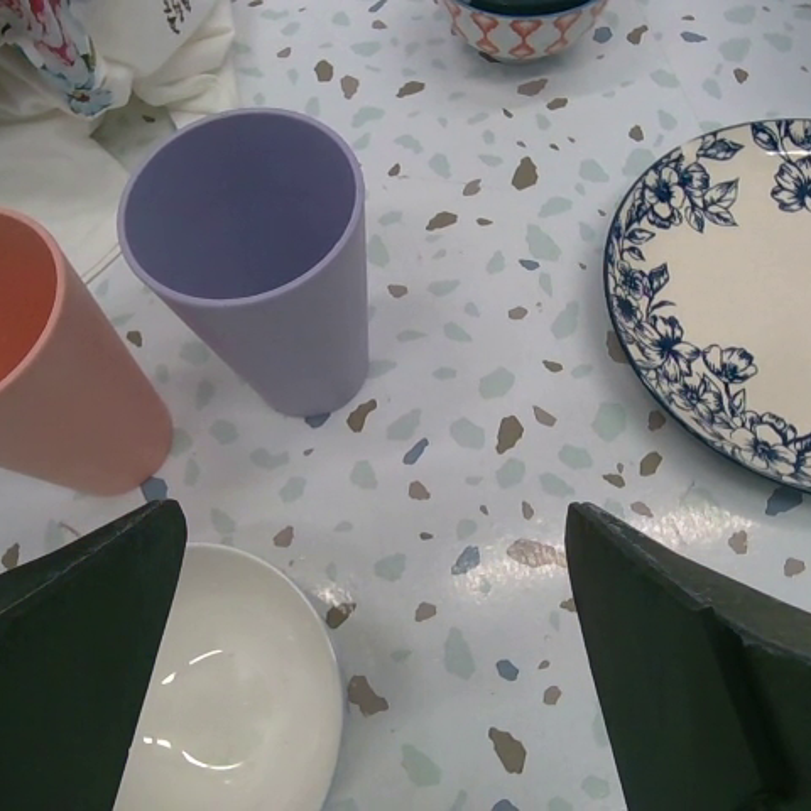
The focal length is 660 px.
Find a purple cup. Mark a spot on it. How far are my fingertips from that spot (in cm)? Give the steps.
Where the fingertips would meet: pixel (373, 519), depth ≈ 14.8 cm
Purple cup: pixel (242, 215), depth ≈ 27.7 cm
Ahead = object depth - fingertip depth = 27.7 - 14.8 = 12.9 cm
Right of the fingertips ≈ -6.2 cm
Down from the fingertips ≈ -10.7 cm
Straight-line distance = √(ahead² + right² + down²) = √(12.9² + (-6.2)² + (-10.7)²) = 17.9 cm
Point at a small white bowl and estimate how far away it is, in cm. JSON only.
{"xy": [509, 38], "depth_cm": 37.2}
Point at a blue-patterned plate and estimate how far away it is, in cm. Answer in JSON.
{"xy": [772, 252], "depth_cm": 34.4}
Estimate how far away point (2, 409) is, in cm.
21.1
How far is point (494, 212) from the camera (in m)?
0.37
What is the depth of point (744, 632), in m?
0.08
